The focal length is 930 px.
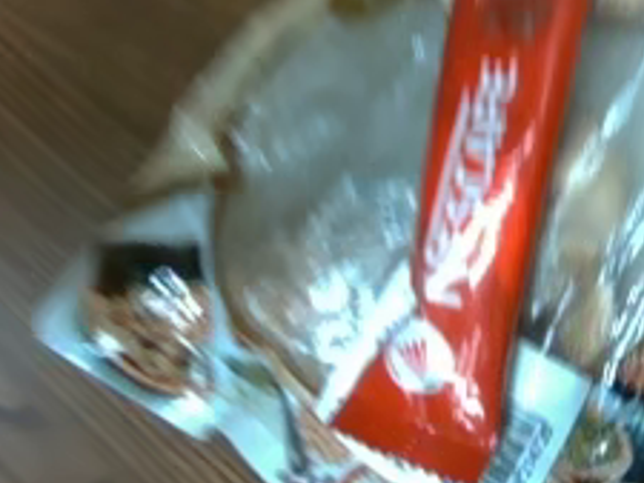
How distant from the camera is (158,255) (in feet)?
0.779

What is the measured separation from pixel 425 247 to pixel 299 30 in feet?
0.256

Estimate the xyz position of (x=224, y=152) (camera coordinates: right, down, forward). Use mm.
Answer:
(-23, -22, 234)

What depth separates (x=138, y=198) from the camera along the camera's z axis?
9.60 inches

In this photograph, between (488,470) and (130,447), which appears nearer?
(488,470)

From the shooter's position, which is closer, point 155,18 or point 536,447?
point 536,447

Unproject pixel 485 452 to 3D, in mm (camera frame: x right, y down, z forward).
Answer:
(32, 41, 177)

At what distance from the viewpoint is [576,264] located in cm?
18.0

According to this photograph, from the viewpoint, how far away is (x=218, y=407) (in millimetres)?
220

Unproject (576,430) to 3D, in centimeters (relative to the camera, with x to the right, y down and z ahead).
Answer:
(5.0, 3.7, 17.6)

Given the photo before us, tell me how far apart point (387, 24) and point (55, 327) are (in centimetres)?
10.5

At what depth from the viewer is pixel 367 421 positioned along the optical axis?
0.618 feet

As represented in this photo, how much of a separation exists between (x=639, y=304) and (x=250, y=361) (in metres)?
0.087

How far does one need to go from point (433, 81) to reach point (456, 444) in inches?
3.05

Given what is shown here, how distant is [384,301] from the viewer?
0.622 ft

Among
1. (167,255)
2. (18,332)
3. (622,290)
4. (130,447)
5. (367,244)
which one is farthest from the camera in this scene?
(18,332)

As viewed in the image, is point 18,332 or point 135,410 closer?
point 135,410

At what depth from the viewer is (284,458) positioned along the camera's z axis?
207 mm

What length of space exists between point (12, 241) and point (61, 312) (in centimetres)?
8.5

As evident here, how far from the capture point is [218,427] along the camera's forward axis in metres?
0.220

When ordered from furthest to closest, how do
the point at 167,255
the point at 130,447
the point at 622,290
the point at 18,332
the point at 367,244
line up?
the point at 18,332 → the point at 130,447 → the point at 167,255 → the point at 367,244 → the point at 622,290

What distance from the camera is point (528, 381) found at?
6.96 inches

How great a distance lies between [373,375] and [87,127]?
0.148 meters
